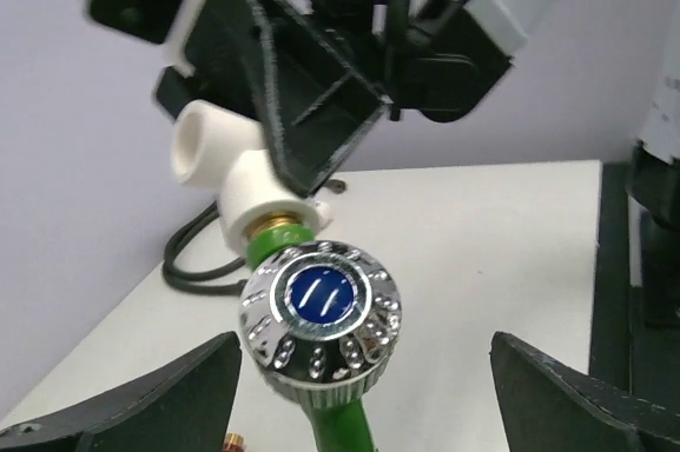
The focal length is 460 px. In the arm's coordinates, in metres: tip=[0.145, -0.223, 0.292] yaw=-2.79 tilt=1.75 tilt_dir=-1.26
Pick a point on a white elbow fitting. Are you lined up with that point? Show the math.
White elbow fitting: at (219, 153)
Where the gripper would land, going straight down: (365, 342)
Error right in the image ~ -0.044 m
Error up in the image ~ 0.061 m
Image right, in the arm's axes = (cos(yaw), sin(yaw)) = (cos(-2.79), sin(-2.79)) = (-0.939, -0.344)
Image up, in the arm's axes = (-sin(yaw), cos(yaw)) = (0.344, -0.939)
Move = error right * image right + error up * image up = -0.044 * (-0.939, -0.344) + 0.061 * (0.344, -0.939) = (0.062, -0.042) m
Goal = tip + move = (0.145, -0.223) + (0.062, -0.042) = (0.207, -0.265) m
Length of the move = sqrt(0.062**2 + (-0.042)**2) = 0.075 m
Lined up (within 0.02 m)? 0.075 >= 0.02, so no
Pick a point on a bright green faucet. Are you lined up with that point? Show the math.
Bright green faucet: at (322, 308)
Where the gripper would land, going straight down: (365, 342)
Error right in the image ~ -0.003 m
Error up in the image ~ -0.015 m (as if seen from straight overhead; perspective puts the point's pixel above the landing spot)
Image right, in the arm's axes = (cos(yaw), sin(yaw)) = (cos(-2.79), sin(-2.79)) = (-0.939, -0.344)
Image up, in the arm's axes = (-sin(yaw), cos(yaw)) = (0.344, -0.939)
Move = error right * image right + error up * image up = -0.003 * (-0.939, -0.344) + (-0.015) * (0.344, -0.939) = (-0.002, 0.015) m
Goal = tip + move = (0.145, -0.223) + (-0.002, 0.015) = (0.143, -0.208) m
Length of the move = sqrt((-0.002)**2 + 0.015**2) = 0.015 m
Lined up (within 0.02 m)? 0.015 < 0.02, so yes
